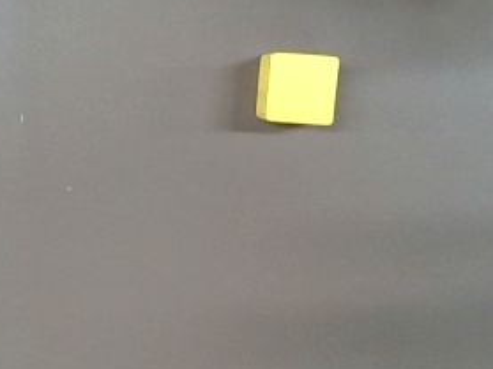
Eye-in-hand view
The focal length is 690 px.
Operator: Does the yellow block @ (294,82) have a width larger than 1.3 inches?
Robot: yes
